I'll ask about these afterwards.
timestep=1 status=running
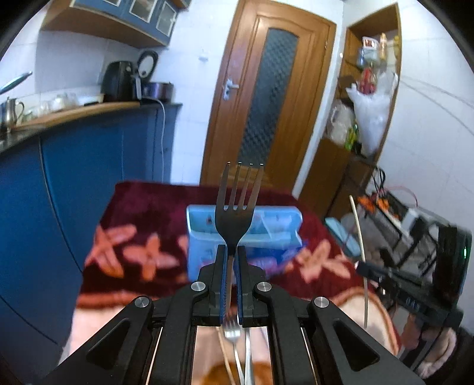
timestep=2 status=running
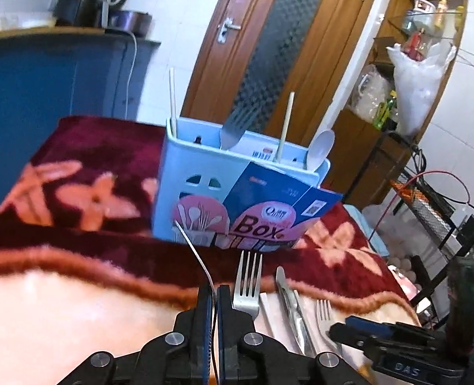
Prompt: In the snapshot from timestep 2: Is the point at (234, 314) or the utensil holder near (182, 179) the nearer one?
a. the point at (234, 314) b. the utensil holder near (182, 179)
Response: a. the point at (234, 314)

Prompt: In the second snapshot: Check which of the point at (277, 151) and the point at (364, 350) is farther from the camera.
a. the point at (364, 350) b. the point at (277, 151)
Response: b. the point at (277, 151)

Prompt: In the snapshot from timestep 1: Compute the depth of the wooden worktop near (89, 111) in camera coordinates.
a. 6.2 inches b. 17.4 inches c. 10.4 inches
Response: b. 17.4 inches

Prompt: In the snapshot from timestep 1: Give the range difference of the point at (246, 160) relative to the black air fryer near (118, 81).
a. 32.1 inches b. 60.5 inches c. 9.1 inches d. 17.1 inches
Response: a. 32.1 inches

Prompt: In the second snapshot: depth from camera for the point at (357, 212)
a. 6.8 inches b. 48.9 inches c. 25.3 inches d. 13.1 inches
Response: c. 25.3 inches

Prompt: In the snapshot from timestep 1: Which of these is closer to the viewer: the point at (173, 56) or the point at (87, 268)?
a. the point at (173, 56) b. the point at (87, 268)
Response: b. the point at (87, 268)

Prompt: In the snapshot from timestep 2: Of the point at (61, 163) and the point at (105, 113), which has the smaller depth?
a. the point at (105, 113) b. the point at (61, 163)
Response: b. the point at (61, 163)

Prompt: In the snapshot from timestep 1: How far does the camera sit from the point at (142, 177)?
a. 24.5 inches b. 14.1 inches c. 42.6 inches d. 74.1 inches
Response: c. 42.6 inches

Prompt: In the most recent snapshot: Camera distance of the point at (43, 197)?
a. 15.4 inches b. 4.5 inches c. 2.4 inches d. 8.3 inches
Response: d. 8.3 inches

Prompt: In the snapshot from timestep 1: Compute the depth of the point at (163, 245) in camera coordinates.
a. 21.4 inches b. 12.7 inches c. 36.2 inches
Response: b. 12.7 inches

